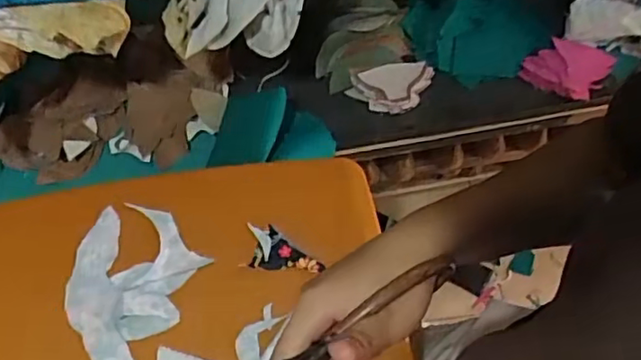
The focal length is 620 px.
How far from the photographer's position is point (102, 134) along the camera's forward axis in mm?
836

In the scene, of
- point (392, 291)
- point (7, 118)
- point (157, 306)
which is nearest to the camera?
point (392, 291)

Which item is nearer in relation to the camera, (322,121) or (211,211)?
(211,211)

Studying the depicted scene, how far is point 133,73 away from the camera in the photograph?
844 millimetres

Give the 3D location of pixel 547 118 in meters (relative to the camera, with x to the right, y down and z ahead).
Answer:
(0.300, -0.081, 0.828)

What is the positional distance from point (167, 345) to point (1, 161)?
1.260 ft

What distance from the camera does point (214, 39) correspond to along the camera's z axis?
62.2 cm

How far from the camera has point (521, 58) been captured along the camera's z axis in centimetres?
83.3

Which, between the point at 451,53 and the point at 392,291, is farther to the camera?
the point at 451,53

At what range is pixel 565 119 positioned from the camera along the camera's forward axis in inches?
33.12

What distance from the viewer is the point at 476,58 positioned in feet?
2.734

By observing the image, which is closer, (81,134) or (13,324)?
(13,324)

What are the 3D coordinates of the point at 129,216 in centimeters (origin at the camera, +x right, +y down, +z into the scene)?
(-20.5, 4.0, 65.8)

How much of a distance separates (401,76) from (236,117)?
219 mm

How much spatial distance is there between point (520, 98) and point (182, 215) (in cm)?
46.4

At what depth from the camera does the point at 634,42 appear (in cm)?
85.6

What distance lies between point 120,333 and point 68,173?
29.0 cm

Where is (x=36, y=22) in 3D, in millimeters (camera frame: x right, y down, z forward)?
(-264, -146, 570)

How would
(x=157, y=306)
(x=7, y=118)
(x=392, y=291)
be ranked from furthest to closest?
(x=7, y=118), (x=157, y=306), (x=392, y=291)

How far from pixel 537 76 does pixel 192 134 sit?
18.15 inches

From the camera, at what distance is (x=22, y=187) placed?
2.595 feet

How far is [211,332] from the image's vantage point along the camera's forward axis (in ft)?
1.961

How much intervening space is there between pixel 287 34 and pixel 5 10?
267mm
